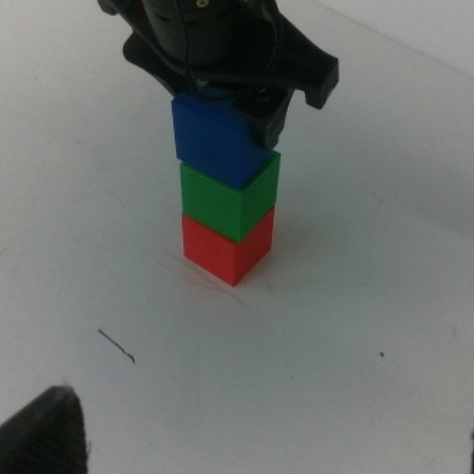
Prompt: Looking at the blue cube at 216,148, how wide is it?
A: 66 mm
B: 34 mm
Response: A

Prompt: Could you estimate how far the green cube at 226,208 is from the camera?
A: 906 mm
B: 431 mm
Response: B

